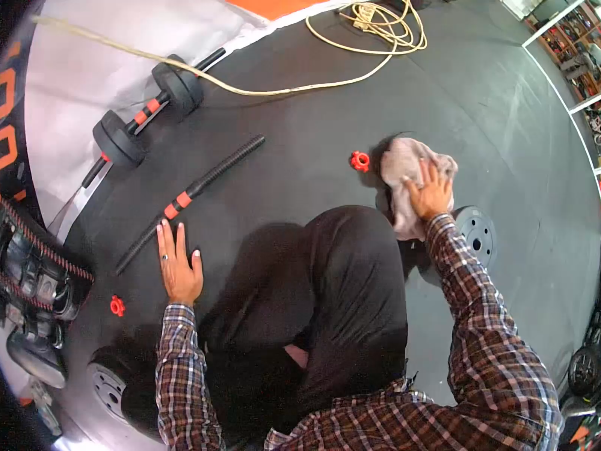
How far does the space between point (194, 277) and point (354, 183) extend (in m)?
0.432

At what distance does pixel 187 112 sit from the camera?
50.4 centimetres

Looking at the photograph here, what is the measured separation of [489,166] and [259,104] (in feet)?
2.654

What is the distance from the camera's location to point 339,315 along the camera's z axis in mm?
315

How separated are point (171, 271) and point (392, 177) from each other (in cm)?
53.3

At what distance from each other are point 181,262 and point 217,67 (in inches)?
22.44

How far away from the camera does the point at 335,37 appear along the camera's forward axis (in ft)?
1.923

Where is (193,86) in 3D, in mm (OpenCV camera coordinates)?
(-251, -307, 410)

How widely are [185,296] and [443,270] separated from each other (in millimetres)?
530

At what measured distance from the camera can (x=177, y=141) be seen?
51.7 centimetres

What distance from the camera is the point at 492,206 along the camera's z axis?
576mm

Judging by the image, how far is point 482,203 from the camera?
0.577 metres

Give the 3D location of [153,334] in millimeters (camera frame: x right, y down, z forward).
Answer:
(-396, 287, 472)

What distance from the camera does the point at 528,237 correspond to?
56.7 cm

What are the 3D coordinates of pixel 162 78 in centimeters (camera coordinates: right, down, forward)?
(-33.8, -33.8, 39.1)

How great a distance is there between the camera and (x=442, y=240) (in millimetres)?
403

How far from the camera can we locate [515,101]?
71.5cm
